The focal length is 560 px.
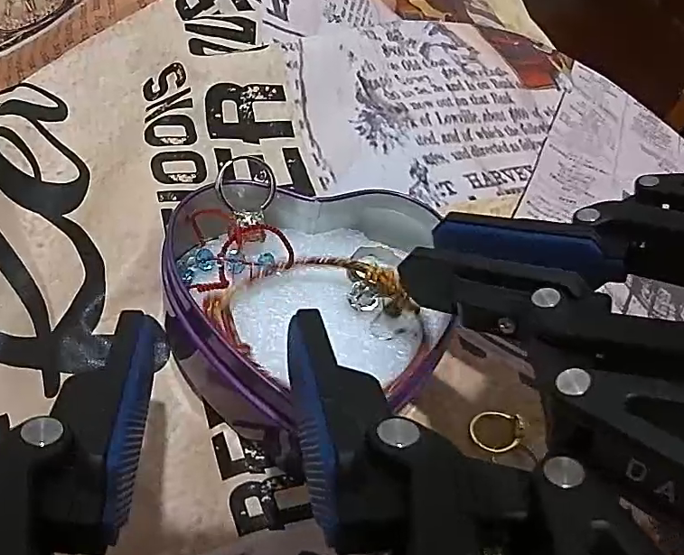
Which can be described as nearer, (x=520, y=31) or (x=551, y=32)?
(x=520, y=31)

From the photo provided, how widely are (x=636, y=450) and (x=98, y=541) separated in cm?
8.8

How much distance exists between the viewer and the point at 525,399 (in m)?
0.20

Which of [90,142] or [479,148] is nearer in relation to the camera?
[90,142]

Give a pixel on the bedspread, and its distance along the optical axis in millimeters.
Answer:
[42,149], 223 millimeters

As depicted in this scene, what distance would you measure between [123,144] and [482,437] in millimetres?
188

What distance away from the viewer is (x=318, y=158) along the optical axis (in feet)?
0.82

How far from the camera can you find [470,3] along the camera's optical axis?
55.9cm

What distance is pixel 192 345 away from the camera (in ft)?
0.53

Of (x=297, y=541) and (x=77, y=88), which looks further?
(x=77, y=88)

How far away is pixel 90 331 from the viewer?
0.18 m

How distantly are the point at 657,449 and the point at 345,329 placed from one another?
110 mm

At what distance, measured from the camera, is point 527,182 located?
0.28 meters

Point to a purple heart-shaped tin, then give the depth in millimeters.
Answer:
[222, 370], 153 millimeters

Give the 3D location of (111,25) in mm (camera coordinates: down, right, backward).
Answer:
(-170, -152, -324)

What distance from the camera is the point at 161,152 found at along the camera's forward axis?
0.21m

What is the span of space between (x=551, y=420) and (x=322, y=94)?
0.21 meters

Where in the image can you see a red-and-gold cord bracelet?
(267, 259)

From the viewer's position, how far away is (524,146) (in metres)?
0.29

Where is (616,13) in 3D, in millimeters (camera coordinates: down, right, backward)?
(-928, 1110, -1774)
